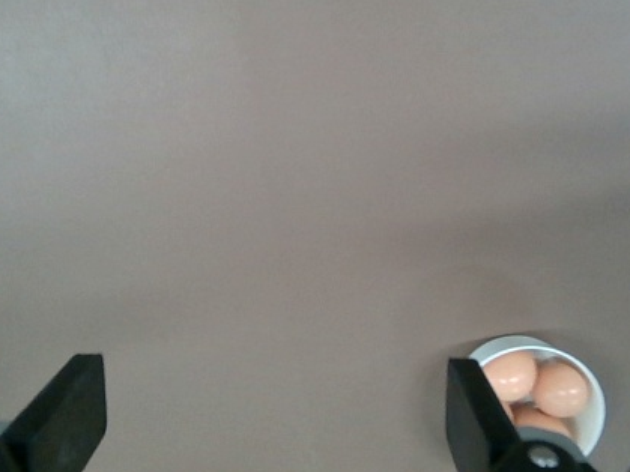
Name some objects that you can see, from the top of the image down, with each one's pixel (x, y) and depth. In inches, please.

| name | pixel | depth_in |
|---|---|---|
| brown egg | [511, 376] | 17.6 |
| brown egg | [560, 390] | 17.8 |
| brown egg | [525, 415] | 18.4 |
| white bowl | [587, 427] | 18.1 |

